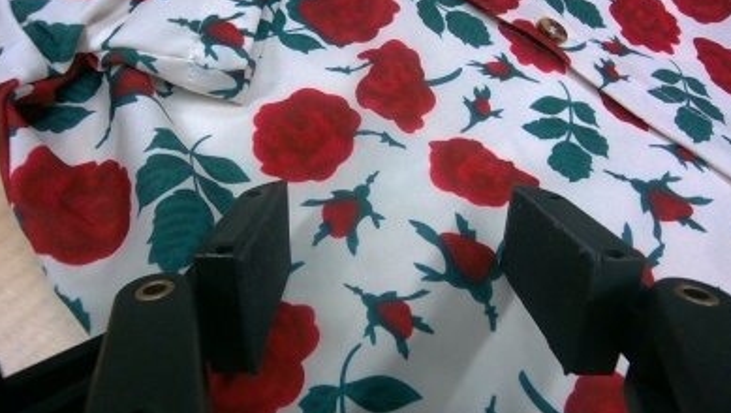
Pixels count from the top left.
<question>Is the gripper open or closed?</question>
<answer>The gripper is open.</answer>
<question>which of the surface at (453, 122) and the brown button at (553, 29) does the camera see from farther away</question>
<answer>brown button at (553, 29)</answer>
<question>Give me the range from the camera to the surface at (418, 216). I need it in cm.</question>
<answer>11.4</answer>
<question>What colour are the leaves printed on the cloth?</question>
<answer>Dark green, with a teal tint.</answer>
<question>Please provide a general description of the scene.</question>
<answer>A floral-patterned garment is spread out on a pale surface, with part of it folded over at the upper left. Two gripper fingers extend into view from the lower corners, positioned over the cloth.</answer>
